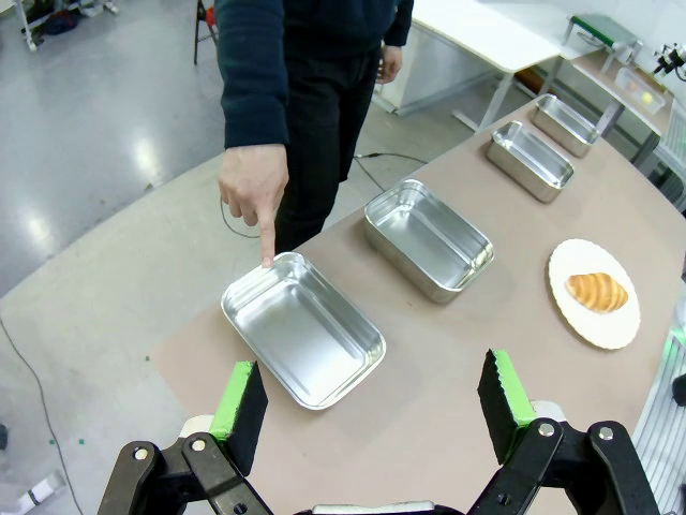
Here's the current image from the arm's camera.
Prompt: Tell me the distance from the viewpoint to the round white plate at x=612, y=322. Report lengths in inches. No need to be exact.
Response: 22

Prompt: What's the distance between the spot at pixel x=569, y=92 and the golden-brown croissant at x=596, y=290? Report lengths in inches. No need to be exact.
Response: 126

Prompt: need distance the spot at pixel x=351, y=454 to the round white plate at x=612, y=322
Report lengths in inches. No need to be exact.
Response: 20

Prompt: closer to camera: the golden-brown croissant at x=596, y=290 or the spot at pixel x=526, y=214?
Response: golden-brown croissant at x=596, y=290

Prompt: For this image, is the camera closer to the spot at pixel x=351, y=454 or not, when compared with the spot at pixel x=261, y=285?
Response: yes

